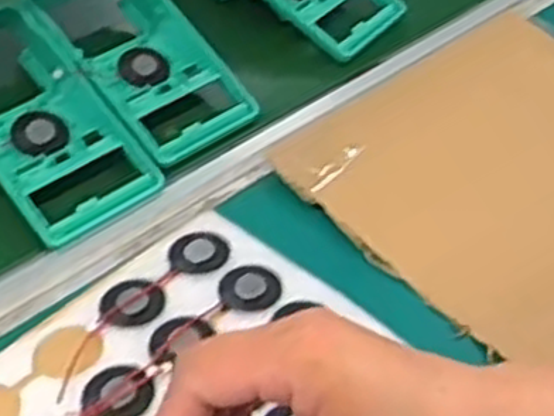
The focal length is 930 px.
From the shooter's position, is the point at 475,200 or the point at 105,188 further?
the point at 475,200

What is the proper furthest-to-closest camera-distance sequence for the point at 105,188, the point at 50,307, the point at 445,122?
the point at 445,122, the point at 105,188, the point at 50,307

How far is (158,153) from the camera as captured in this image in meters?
0.613

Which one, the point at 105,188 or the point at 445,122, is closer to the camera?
the point at 105,188

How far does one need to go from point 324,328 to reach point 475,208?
50.7 cm

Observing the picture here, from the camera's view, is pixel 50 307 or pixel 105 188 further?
pixel 105 188

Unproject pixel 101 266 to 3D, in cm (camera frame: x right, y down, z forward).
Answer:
(-10.0, 3.4, 56.4)

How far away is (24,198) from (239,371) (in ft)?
1.007

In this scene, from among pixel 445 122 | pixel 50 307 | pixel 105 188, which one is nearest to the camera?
pixel 50 307

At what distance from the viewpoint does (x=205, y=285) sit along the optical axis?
1.731 ft

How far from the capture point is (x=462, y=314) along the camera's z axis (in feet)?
2.775

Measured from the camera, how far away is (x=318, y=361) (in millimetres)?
309

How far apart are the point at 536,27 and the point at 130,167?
325 mm

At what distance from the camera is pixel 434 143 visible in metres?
0.807

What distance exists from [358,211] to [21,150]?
34.3 cm

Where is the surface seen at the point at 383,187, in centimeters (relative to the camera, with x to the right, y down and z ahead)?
(9.8, -1.9, 84.2)

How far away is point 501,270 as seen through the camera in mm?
813

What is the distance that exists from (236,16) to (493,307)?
1.120 ft

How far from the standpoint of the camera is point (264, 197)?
1.897 feet

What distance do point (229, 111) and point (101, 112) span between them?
0.275 ft

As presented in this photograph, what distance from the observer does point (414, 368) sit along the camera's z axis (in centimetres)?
31.6

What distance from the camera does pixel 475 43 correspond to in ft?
2.452

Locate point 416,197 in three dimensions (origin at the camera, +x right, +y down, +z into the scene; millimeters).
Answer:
(126, -10, 835)
